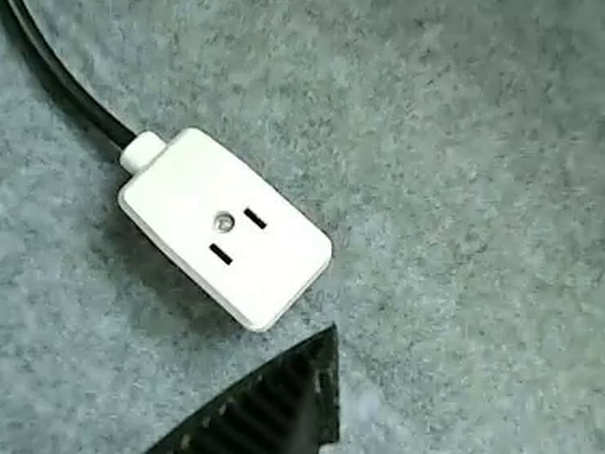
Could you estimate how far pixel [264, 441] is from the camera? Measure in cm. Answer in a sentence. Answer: It's about 10.3 cm away.
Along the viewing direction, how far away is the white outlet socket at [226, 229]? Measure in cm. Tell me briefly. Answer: About 18.5 cm.
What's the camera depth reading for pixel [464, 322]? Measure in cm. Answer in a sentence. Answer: Pixel [464, 322] sits about 20.7 cm away.
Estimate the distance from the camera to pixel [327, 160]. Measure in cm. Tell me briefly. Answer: Maybe 21.1 cm.
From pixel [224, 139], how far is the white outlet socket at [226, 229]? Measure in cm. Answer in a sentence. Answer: That's roughly 3.5 cm.
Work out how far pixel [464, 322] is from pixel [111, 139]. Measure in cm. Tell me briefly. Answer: ~11.0 cm
